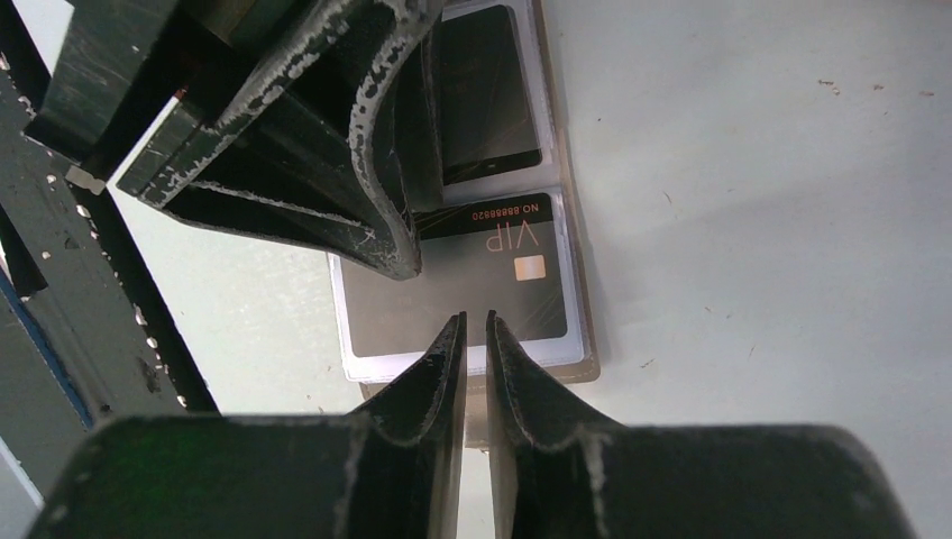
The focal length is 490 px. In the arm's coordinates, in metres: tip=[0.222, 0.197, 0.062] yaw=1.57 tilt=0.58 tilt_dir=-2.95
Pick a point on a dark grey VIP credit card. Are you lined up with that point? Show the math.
Dark grey VIP credit card: pixel (472, 292)
Spot straight below the gripper: (489, 280)
Offset right in the image ~ -0.006 m
Offset up in the image ~ -0.005 m
Image right, in the arm's axes = (cos(yaw), sin(yaw)) = (cos(1.57), sin(1.57)) = (0.001, 1.000)
Image up, in the arm's axes = (-sin(yaw), cos(yaw)) = (-1.000, 0.001)
Move = offset right * image right + offset up * image up = -0.006 * (0.001, 1.000) + (-0.005) * (-1.000, 0.001) = (0.005, -0.006) m
New position = tip + move = (0.222, 0.197) + (0.005, -0.006) = (0.227, 0.191) m
Length of the move = sqrt(0.005**2 + (-0.006)**2) = 0.008 m
Lined up (within 0.02 m)? 0.008 < 0.02, so yes
